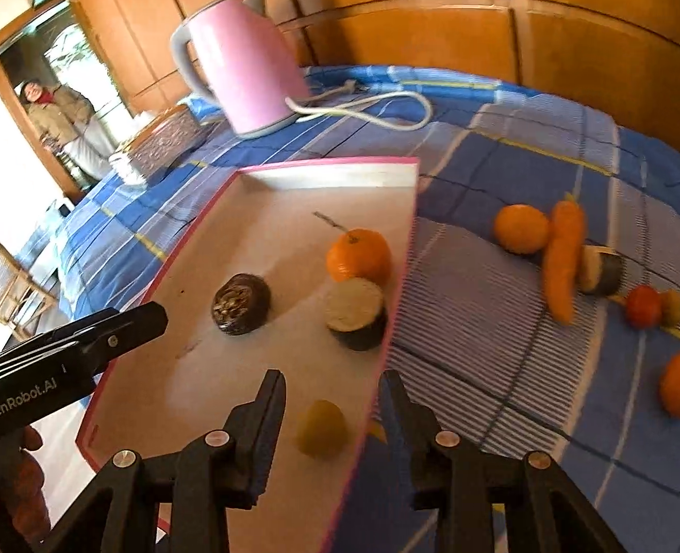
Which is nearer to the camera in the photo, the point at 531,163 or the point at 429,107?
the point at 531,163

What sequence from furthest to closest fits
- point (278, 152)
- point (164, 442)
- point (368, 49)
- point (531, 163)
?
point (368, 49)
point (278, 152)
point (531, 163)
point (164, 442)

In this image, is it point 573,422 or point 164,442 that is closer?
point 573,422

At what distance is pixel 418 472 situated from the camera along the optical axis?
6.5 centimetres

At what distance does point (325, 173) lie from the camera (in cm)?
28.3

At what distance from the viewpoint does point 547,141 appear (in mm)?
271

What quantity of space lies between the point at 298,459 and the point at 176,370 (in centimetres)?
11.6

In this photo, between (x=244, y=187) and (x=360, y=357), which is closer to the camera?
(x=360, y=357)

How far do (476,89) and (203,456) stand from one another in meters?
0.512

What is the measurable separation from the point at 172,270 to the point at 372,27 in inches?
18.94

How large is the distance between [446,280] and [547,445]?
4.79 inches

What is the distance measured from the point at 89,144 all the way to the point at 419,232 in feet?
8.763

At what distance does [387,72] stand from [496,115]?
0.220 meters

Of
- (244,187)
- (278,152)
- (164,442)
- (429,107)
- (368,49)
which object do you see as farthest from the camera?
(368,49)

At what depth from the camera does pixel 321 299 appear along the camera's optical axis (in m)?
0.212

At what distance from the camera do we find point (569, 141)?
0.259 meters

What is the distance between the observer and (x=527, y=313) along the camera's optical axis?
0.172 m

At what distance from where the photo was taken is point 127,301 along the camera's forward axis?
0.269 metres

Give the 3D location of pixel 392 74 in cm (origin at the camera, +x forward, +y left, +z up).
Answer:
(44.5, -8.8, 33.7)

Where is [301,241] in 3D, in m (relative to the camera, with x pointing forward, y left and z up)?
(0.254, 0.031, 0.028)

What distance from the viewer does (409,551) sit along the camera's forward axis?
0.104m

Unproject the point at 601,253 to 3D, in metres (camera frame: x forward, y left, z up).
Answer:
(0.151, -0.166, 0.018)

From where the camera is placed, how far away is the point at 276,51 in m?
0.380
